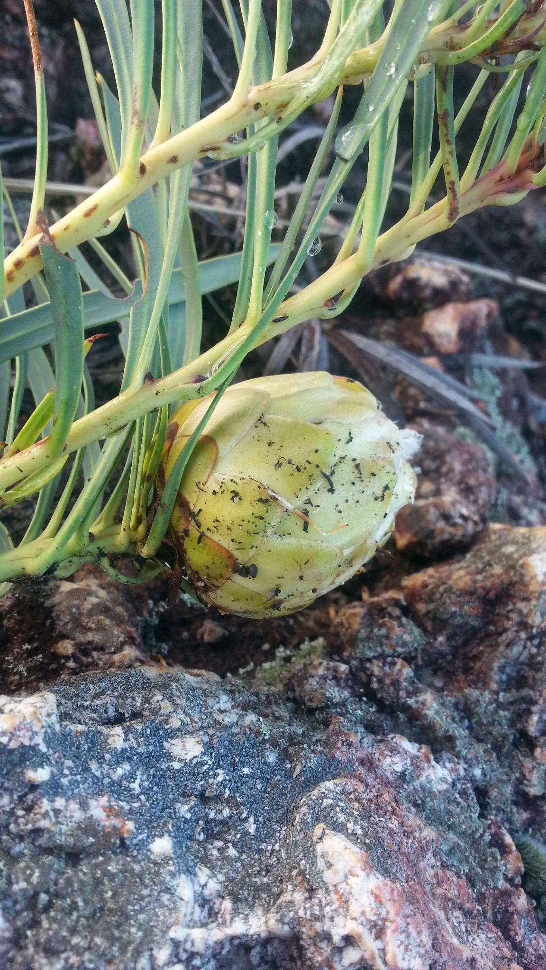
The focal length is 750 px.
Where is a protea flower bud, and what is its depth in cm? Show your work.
Pixel: (286, 491)
Endpoints: (193, 584), (374, 398)
Size in pixels = √((374 - 193)² + (584 - 398)²) = 260 px
Real size ≈ 5.6 cm
Distance from the camera = focal length × real size / size in pixels = 750 × 5.6 / 260 = 16.2 cm
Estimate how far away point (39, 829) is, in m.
0.130
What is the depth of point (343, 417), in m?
0.163
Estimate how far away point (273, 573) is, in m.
0.161
